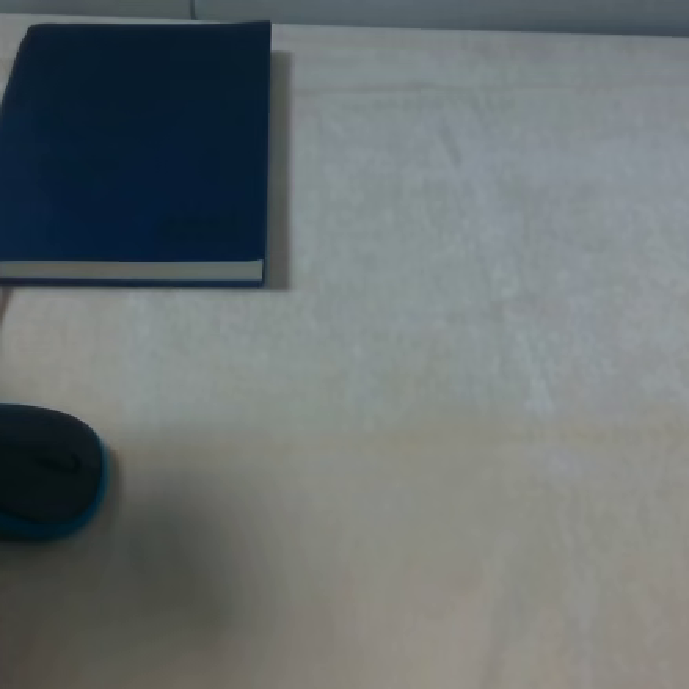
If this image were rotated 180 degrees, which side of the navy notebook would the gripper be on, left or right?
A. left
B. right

A.

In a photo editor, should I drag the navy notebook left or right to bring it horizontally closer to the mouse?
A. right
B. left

B.

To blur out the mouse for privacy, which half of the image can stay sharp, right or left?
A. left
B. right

B.

